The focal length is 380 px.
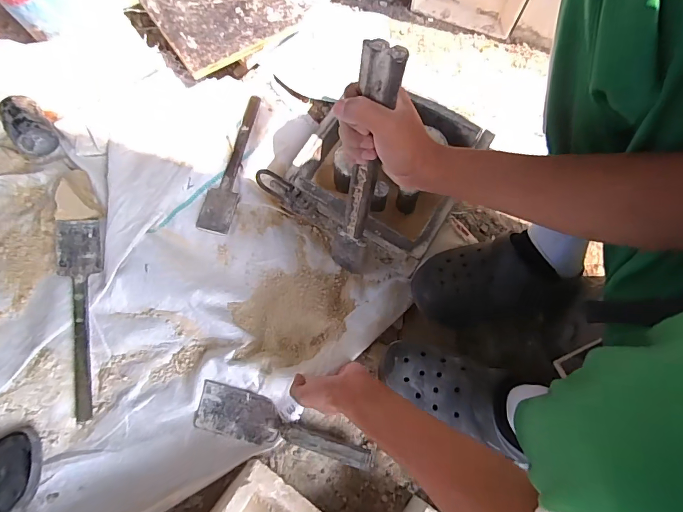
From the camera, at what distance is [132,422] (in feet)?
1.868

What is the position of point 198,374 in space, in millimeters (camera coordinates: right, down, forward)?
(-221, 184, 588)

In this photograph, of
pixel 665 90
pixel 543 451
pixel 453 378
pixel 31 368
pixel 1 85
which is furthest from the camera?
pixel 1 85

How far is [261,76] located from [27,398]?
0.664m

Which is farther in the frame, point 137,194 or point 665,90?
point 137,194

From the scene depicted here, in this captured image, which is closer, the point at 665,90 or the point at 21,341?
the point at 665,90

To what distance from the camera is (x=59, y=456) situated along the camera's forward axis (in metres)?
0.558

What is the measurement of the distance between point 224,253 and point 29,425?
379 millimetres

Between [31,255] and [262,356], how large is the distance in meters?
0.442

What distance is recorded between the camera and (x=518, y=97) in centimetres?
73.0

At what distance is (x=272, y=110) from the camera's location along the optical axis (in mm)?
726

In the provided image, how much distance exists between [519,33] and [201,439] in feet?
3.002

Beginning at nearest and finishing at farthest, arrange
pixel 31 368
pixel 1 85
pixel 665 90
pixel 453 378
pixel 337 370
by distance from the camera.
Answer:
pixel 665 90 < pixel 453 378 < pixel 337 370 < pixel 31 368 < pixel 1 85

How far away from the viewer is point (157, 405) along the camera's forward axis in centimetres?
57.7

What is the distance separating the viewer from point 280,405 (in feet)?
1.853

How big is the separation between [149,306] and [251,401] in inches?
8.98

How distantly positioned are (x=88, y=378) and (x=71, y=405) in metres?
0.042

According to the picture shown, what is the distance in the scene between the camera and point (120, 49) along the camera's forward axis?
28.61 inches

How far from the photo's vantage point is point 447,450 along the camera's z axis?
36.9 centimetres

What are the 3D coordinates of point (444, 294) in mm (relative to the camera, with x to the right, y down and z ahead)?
(151, 56, 558)

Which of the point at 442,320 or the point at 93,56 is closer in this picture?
the point at 442,320

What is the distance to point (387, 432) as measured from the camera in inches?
16.21

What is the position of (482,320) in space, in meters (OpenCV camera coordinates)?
(0.218, 0.101, 0.588)
